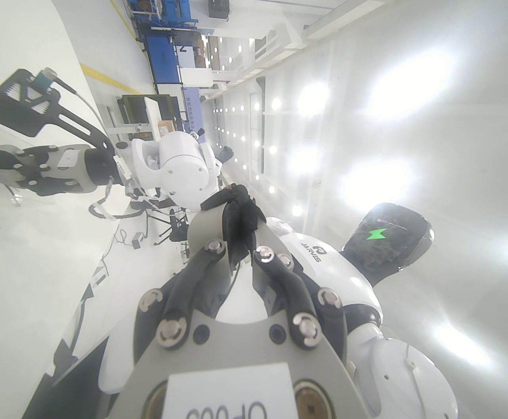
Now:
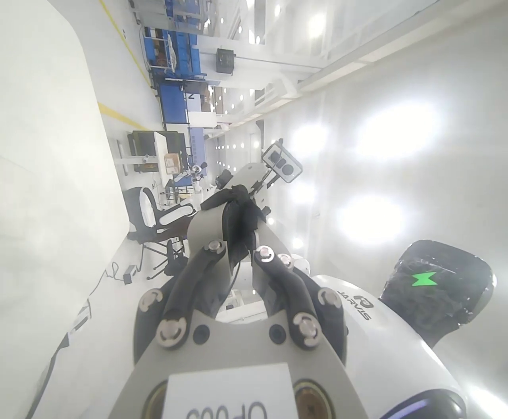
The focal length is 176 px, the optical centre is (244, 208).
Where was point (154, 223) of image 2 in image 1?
[154, 193]
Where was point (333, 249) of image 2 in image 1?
[331, 215]
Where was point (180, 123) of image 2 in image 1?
[173, 83]
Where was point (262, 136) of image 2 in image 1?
[263, 96]
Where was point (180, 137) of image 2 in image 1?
[173, 101]
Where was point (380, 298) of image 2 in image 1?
[341, 250]
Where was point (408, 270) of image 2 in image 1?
[366, 227]
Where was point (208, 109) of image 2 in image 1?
[202, 64]
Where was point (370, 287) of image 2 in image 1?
hidden
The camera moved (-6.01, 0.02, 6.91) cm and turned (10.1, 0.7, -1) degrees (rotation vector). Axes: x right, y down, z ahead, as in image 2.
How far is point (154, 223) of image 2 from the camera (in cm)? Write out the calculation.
In image 1: (154, 193)
Lens distortion: small
Without the rotation = (154, 193) rotated by (-10.1, -0.7, 1) degrees = (151, 223)
Parallax in x = 151 - 154 = -3 px, too small to triangulate
Depth ≈ 260.3 cm
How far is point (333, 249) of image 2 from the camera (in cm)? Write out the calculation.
In image 1: (331, 215)
Lens distortion: small
Without the rotation = (331, 215) rotated by (-10.1, -0.7, 1) degrees = (330, 248)
Parallax in x = 330 - 333 = -3 px, too small to triangulate
Depth ≈ 622.3 cm
